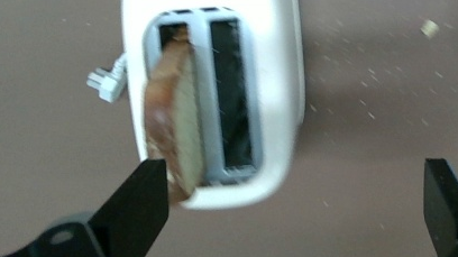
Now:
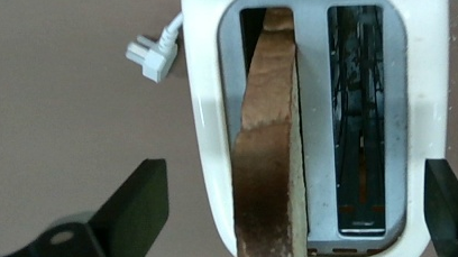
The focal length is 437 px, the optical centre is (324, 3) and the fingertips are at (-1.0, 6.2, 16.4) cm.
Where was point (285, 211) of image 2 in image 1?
[170, 111]
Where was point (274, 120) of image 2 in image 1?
[169, 75]
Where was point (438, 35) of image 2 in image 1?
[275, 35]
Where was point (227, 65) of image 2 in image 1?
[150, 60]
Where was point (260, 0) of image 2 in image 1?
[169, 19]
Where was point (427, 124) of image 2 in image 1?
[271, 89]
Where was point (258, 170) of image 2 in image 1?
[157, 93]
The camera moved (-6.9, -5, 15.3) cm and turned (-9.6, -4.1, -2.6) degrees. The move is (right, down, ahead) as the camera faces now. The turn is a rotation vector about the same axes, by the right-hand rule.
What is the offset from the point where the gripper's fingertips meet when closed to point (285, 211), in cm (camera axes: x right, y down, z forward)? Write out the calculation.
In image 1: (170, 111)
Lens distortion: small
Corrected for the turn = (170, 111) rotated by (9.6, 4.1, 2.6) degrees = (205, 28)
Shift in y = 28 − 211 = -183 px
Pixels from centre = 28 − 3 = 25 px
Depth = (focal length × move down − pixels from centre × move ahead) / shift = (437 × (-5) − 25 × 15.3) / (-183) = (-2185 − 382.5) / (-183) = -2567.5 / (-183) = 14.0 cm
Right of the camera = (x − centre x) × depth / focal length = (285 − 324) × 14.0 / 437 = -1.2 cm
Down from the camera = (y − centre y) × depth / focal length = (211 − 3) × 14.0 / 437 = 6.7 cm
Offset = (right, down, depth) − fingertips = (-1.2, 6.7, 14.0) − (-1.0, 6.2, 16.4) = (-0.2, 0.5, -2.4) cm
Is that point where the fingertips would close? yes
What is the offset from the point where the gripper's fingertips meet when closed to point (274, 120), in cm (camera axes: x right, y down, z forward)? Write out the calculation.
In image 1: (169, 75)
Lens distortion: small
Corrected for the turn = (169, 75) rotated by (9.6, 4.1, 2.6) degrees = (204, -6)
Shift in y = -6 − 120 = -126 px
Pixels from centre = -6 − 3 = -9 px
Depth = (focal length × move down − pixels from centre × move ahead) / shift = (437 × (-5) − (-9) × 15.3) / (-126) = (-2185 − (-137.7)) / (-126) = -2047.3 / (-126) = 16.2 cm
Right of the camera = (x − centre x) × depth / focal length = (274 − 324) × 16.2 / 437 = -1.9 cm
Down from the camera = (y − centre y) × depth / focal length = (120 − 3) × 16.2 / 437 = 4.3 cm
Offset = (right, down, depth) − fingertips = (-1.9, 4.3, 16.2) − (-1.0, 6.2, 16.4) = (-0.9, -1.9, -0.2) cm
Is that point where the fingertips would close? no
